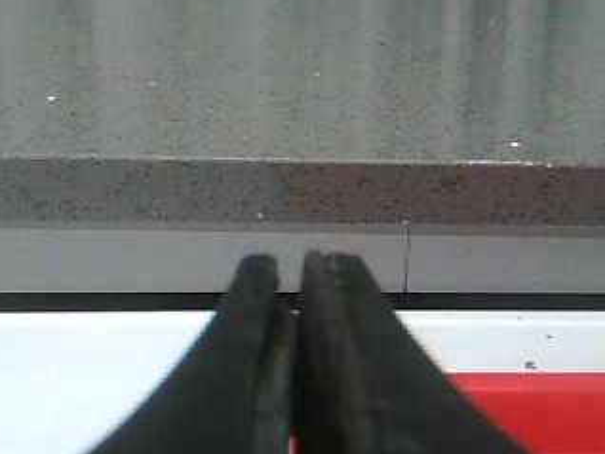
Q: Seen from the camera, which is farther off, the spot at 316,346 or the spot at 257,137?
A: the spot at 257,137
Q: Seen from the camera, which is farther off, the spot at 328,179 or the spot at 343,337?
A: the spot at 328,179
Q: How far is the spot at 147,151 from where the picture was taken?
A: about 53.0 centimeters
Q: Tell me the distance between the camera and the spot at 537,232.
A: about 55.4 centimeters
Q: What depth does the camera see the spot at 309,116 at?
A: about 60.0 centimeters
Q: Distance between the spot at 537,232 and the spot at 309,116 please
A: about 16.0 centimeters
